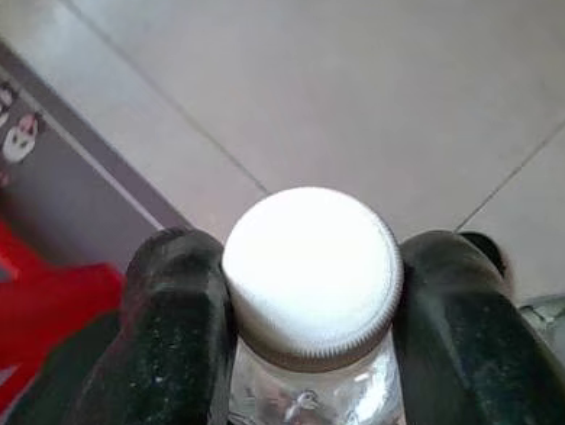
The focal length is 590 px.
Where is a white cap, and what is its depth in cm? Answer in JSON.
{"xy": [310, 258], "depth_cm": 8.7}
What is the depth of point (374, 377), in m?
0.101
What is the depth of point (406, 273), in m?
0.088
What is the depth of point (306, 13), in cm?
64.1
